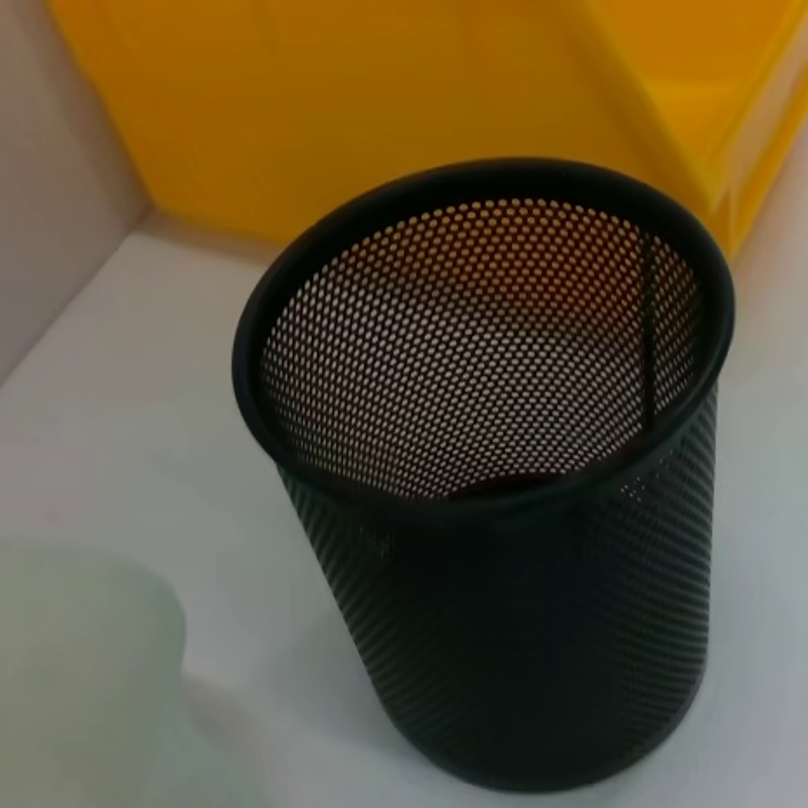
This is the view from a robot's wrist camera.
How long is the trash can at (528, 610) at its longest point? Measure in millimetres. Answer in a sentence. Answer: The longest visible dimension of the trash can at (528, 610) is 127 millimetres.
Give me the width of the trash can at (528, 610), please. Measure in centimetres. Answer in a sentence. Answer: The breadth of the trash can at (528, 610) is about 7.7 centimetres.
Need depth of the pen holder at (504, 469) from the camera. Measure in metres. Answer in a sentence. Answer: From where the picture was taken, the pen holder at (504, 469) is about 0.263 metres away.
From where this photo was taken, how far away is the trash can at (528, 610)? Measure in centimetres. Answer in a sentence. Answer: The range from the camera to the trash can at (528, 610) is 17.1 centimetres.
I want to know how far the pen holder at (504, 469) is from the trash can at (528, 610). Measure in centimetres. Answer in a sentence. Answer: The Euclidean distance from the pen holder at (504, 469) to the trash can at (528, 610) measures 9.4 centimetres.
